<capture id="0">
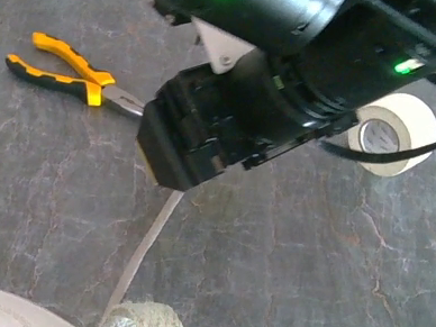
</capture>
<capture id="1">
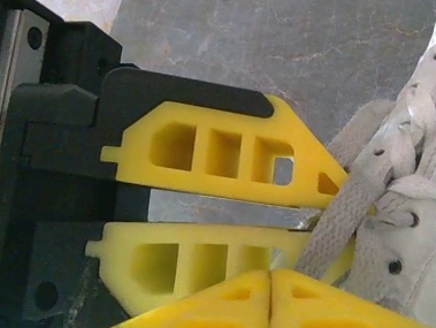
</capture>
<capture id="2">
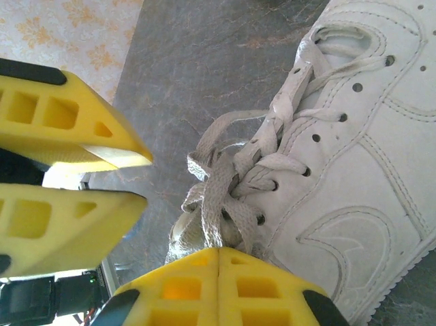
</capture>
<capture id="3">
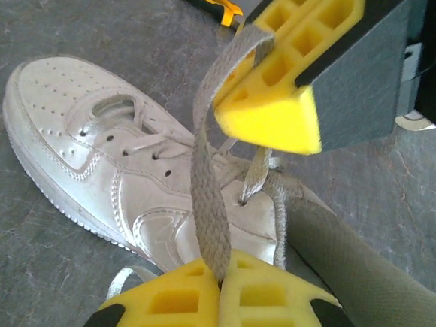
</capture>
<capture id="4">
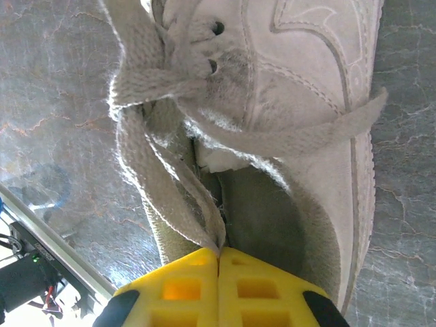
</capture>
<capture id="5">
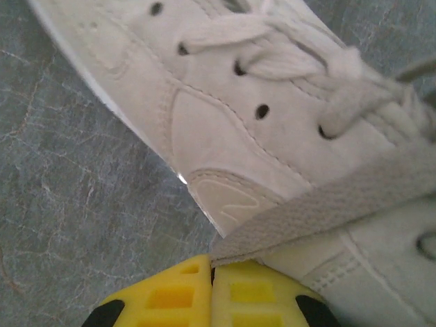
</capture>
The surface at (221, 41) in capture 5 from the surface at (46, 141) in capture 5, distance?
Around 10.2 cm
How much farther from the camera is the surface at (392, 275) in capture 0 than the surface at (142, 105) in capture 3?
20.1 cm
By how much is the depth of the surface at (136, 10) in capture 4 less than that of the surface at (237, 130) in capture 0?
19.4 cm
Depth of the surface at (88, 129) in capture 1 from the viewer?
Around 10.9 cm
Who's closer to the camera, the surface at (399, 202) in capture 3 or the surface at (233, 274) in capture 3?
The surface at (233, 274) in capture 3
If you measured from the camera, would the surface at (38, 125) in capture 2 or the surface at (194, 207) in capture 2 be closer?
The surface at (38, 125) in capture 2
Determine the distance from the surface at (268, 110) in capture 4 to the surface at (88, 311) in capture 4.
Around 43.2 cm
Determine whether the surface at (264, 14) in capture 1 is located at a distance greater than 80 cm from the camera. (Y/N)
N
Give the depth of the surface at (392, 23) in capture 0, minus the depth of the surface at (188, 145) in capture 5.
9.6 cm
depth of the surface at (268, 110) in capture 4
Around 7.6 cm
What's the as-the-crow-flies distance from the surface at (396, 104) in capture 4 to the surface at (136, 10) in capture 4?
Around 12.7 cm
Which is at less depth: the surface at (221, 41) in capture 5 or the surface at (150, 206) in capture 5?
The surface at (221, 41) in capture 5
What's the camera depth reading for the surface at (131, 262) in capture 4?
Around 28.7 cm
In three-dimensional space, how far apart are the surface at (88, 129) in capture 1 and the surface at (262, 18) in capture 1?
Around 25.9 cm
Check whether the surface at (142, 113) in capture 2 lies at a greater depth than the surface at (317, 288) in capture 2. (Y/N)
Y
